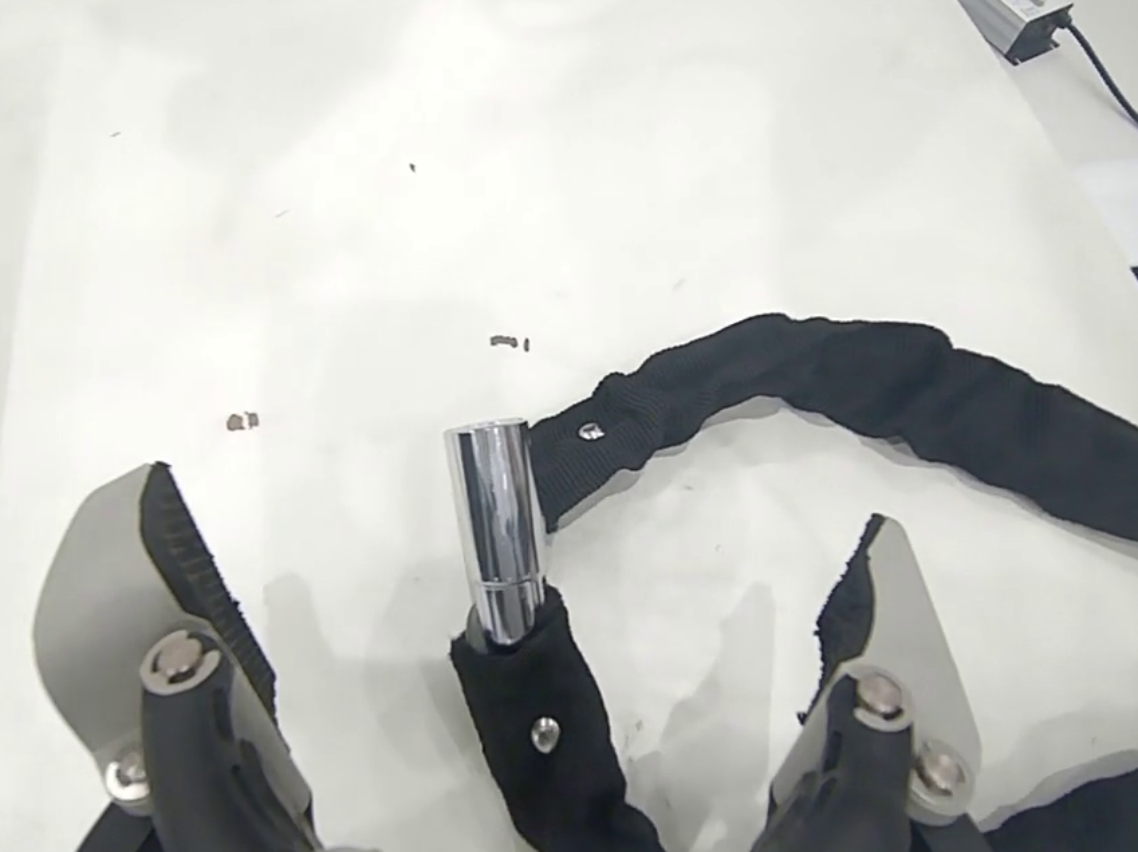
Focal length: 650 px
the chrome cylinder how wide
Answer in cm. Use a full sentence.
A gripper closing on the chrome cylinder needs an opening of about 1.6 cm.

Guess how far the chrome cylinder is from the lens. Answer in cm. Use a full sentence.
The camera's distance to the chrome cylinder comes out to 12.0 cm.

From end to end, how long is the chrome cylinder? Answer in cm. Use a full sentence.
In real life, the chrome cylinder is about 4.3 cm long.

